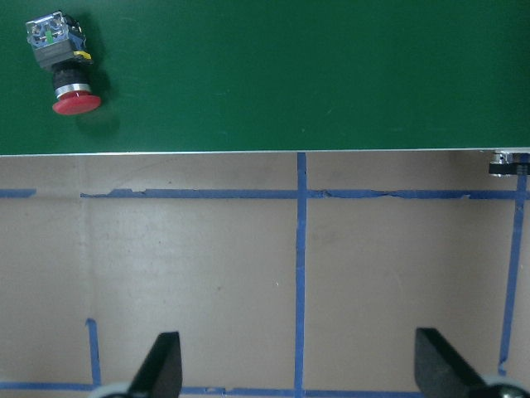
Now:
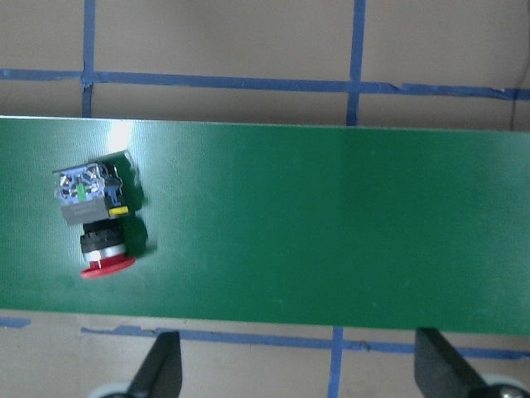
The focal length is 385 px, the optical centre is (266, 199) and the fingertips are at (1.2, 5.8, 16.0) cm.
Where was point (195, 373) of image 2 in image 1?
[182, 227]
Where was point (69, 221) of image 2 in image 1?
[42, 64]
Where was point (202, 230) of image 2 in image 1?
[155, 75]
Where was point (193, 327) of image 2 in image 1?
[177, 187]
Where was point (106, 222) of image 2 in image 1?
[72, 62]
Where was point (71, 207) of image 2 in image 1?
[42, 50]
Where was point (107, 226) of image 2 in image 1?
[73, 66]
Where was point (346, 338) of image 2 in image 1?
[309, 188]
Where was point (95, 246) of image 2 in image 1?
[63, 82]
